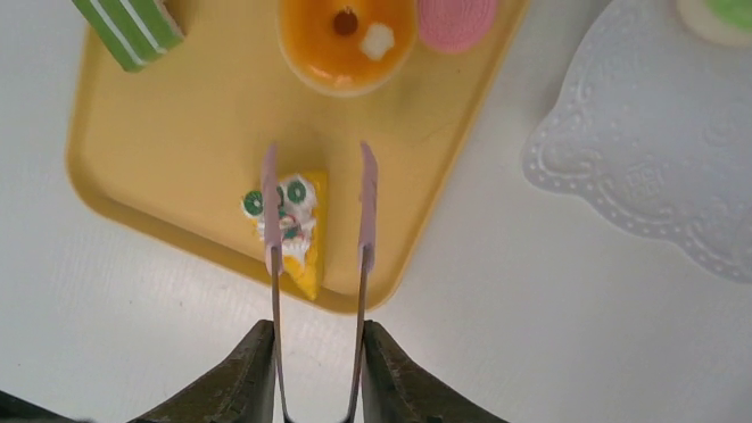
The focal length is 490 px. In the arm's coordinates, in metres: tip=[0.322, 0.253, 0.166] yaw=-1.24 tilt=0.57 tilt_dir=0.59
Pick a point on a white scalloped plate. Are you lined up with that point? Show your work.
White scalloped plate: pixel (663, 139)
Spot straight below the gripper: (363, 214)
Gap right in the picture: about 0.159 m
Gap up in the picture: about 0.046 m
Picture right, in the arm's axes = (cos(yaw), sin(yaw)) = (cos(-1.24), sin(-1.24)) = (0.325, -0.946)
Picture up, in the arm's axes = (-sin(yaw), cos(yaw)) = (0.946, 0.325)
Move = gap right * picture right + gap up * picture up = 0.159 * (0.325, -0.946) + 0.046 * (0.946, 0.325) = (0.095, -0.135) m
Goal = tip + move = (0.322, 0.253) + (0.095, -0.135) = (0.417, 0.118) m
Length of the move = sqrt(0.095^2 + (-0.135)^2) = 0.165 m
Lined up (within 0.02 m)? 0.165 >= 0.02, so no
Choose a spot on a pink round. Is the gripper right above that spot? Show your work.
Pink round: pixel (453, 31)
Spot straight below the gripper: (363, 214)
Gap right in the picture: about 0.045 m
Gap up in the picture: about 0.099 m
Picture right, in the arm's axes = (cos(yaw), sin(yaw)) = (cos(-1.24), sin(-1.24)) = (0.325, -0.946)
Picture up, in the arm's axes = (-sin(yaw), cos(yaw)) = (0.946, 0.325)
Move = gap right * picture right + gap up * picture up = 0.045 * (0.325, -0.946) + 0.099 * (0.946, 0.325) = (0.108, -0.010) m
Goal = tip + move = (0.322, 0.253) + (0.108, -0.010) = (0.430, 0.243) m
Length of the move = sqrt(0.108^2 + (-0.010)^2) = 0.108 m
Lined up (within 0.02 m)? 0.108 >= 0.02, so no
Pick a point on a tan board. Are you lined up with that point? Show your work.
Tan board: pixel (178, 124)
Spot straight below the gripper: (363, 214)
Gap right in the picture: about -0.114 m
Gap up in the picture: about 0.051 m
Picture right, in the arm's axes = (cos(yaw), sin(yaw)) = (cos(-1.24), sin(-1.24)) = (0.325, -0.946)
Picture up, in the arm's axes = (-sin(yaw), cos(yaw)) = (0.946, 0.325)
Move = gap right * picture right + gap up * picture up = -0.114 * (0.325, -0.946) + 0.051 * (0.946, 0.325) = (0.011, 0.124) m
Goal = tip + move = (0.322, 0.253) + (0.011, 0.124) = (0.333, 0.377) m
Length of the move = sqrt(0.011^2 + 0.124^2) = 0.124 m
Lined up (within 0.02 m)? 0.124 >= 0.02, so no
